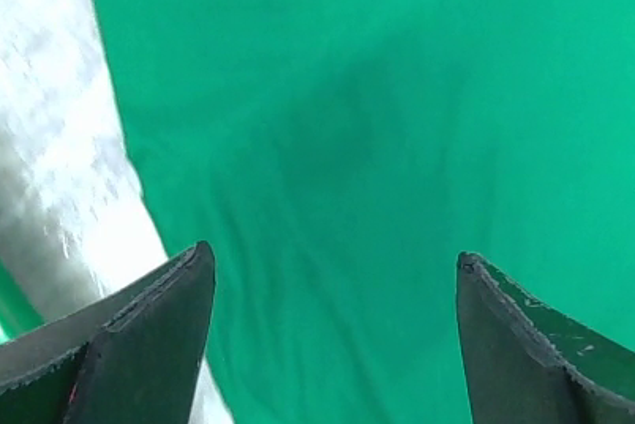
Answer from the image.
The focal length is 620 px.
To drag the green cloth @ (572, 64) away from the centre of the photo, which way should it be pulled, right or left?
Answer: Right
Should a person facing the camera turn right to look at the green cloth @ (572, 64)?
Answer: No
